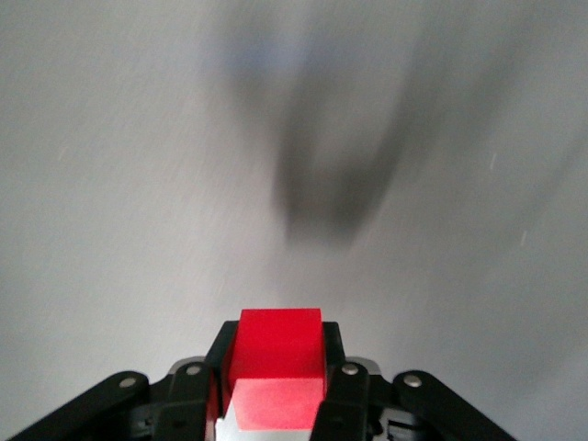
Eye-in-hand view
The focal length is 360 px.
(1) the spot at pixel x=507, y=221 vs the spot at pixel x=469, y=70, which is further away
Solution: the spot at pixel x=507, y=221
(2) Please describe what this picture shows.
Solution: The picture shows a red block held between the black jaws of a gripper, above a plain grey surface with a blurred dark shadow on it.
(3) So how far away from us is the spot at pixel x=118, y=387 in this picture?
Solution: 4.2 inches
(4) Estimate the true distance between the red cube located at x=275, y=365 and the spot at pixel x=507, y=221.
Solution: 5.4 inches
